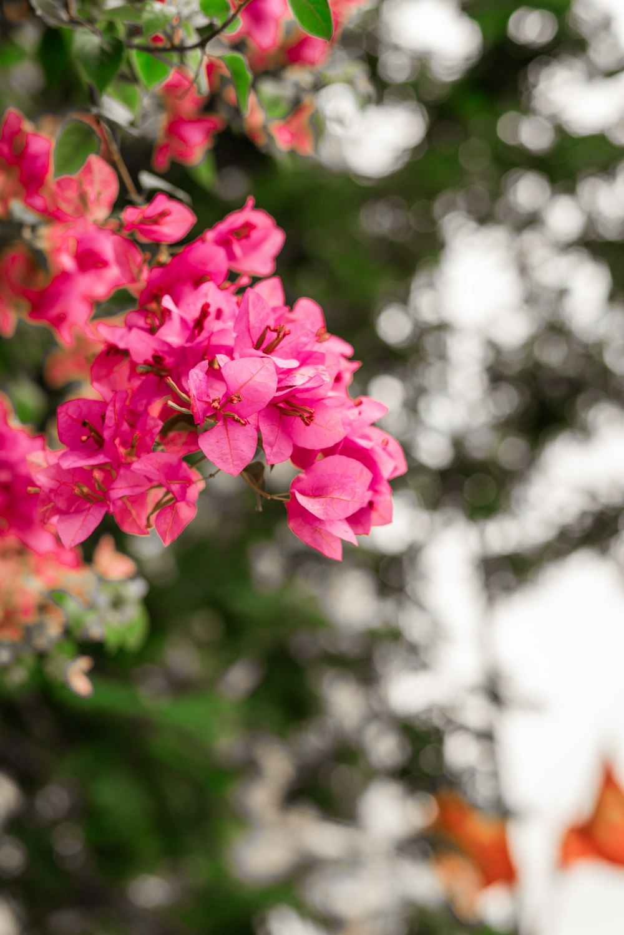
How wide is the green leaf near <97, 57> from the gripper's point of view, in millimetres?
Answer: around 26mm
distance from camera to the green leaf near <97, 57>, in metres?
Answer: around 0.455m
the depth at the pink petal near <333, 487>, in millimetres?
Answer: around 380mm
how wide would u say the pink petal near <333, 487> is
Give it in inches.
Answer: around 0.9in
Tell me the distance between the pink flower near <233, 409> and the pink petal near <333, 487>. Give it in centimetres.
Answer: around 4.8cm
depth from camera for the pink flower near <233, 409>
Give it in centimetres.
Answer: around 36.4cm
